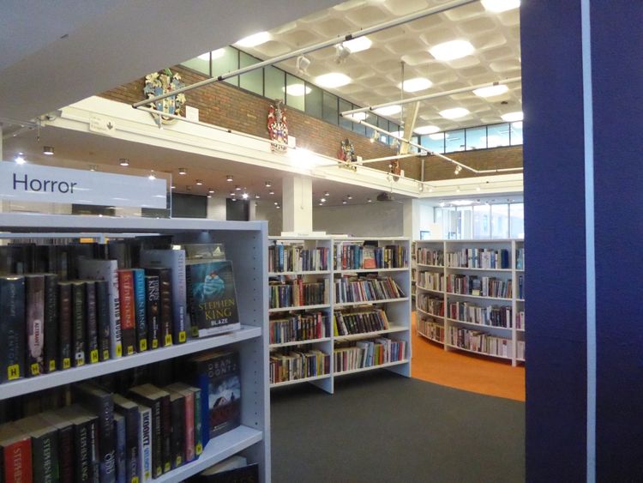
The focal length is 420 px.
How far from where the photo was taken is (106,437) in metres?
1.23

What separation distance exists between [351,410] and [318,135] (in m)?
7.94

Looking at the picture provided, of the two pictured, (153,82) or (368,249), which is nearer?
(368,249)

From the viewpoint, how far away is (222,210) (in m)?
14.6

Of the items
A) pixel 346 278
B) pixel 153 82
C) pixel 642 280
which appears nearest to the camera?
pixel 642 280

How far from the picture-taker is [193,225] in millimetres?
1510

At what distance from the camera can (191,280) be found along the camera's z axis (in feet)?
4.94

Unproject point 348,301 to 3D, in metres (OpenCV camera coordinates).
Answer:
(0.35, 0.78, 5.48)

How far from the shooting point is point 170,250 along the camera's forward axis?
4.70ft

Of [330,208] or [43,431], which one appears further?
[330,208]

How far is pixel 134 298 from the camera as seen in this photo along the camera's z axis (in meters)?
1.32

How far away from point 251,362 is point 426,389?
4.25 m

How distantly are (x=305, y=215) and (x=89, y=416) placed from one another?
949 cm

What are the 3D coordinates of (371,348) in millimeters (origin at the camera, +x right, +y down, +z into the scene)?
(667, 1425, 5602)

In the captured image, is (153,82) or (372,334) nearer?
(372,334)

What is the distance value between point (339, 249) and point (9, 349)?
455cm

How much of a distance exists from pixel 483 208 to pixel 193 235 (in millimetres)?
15790

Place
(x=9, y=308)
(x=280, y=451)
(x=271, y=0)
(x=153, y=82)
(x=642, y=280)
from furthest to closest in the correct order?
(x=153, y=82) → (x=280, y=451) → (x=271, y=0) → (x=642, y=280) → (x=9, y=308)

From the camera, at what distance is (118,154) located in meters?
7.61

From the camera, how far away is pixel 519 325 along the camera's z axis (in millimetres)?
6629

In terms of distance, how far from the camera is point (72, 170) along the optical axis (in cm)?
133

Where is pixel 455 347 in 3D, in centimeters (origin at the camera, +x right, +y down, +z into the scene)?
(233, 183, 733)

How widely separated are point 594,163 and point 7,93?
550cm
